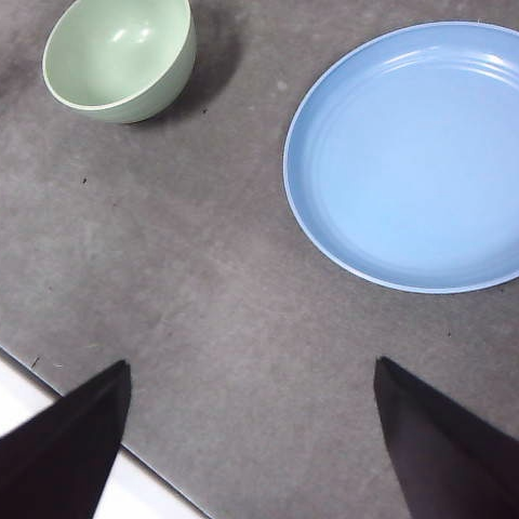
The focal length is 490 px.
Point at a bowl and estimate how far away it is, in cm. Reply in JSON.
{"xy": [120, 56], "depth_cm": 45.1}
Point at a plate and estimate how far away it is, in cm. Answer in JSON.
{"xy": [438, 156], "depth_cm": 34.4}
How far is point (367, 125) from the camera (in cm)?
36.8
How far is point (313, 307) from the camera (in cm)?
33.6
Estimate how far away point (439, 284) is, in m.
0.30
